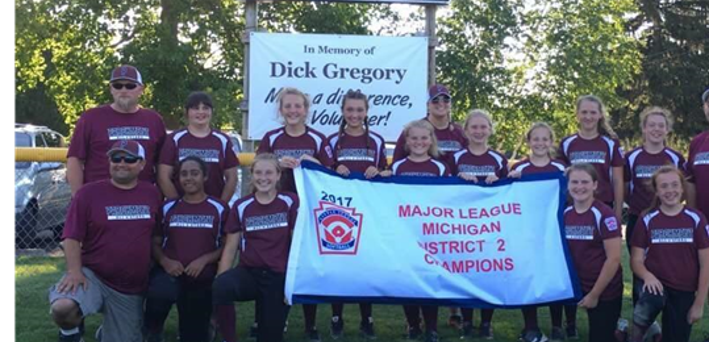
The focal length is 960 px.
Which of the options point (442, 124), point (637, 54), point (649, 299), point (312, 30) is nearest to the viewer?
point (649, 299)

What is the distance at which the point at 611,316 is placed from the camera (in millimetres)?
6546

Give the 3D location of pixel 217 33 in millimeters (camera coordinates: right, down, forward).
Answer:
(-2966, -2993, 21068)

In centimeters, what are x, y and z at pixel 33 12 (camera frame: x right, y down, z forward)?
(-701, -348, 2155)

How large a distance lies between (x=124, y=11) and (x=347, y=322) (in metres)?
15.1

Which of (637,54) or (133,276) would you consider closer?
(133,276)

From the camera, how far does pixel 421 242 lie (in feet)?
22.6

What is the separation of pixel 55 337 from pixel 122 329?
0.73 metres

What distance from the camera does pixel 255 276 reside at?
265 inches

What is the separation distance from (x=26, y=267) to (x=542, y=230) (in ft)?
20.6

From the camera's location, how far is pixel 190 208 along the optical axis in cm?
687

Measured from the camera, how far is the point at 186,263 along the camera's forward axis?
6.83 meters

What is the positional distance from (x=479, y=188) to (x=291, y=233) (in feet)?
4.58

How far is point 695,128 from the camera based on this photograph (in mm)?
39431

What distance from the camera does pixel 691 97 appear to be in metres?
40.5

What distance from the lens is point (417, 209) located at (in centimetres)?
695

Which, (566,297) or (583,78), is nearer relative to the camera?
(566,297)

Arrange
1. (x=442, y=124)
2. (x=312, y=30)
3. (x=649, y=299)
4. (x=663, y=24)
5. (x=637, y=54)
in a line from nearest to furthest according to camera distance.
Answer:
(x=649, y=299) → (x=442, y=124) → (x=312, y=30) → (x=637, y=54) → (x=663, y=24)

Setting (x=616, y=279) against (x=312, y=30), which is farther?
(x=312, y=30)

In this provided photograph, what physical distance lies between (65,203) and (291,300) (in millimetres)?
6515

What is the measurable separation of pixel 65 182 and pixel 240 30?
9265mm

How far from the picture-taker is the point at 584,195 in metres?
6.71

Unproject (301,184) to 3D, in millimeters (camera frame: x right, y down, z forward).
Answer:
(-375, 98, 6944)
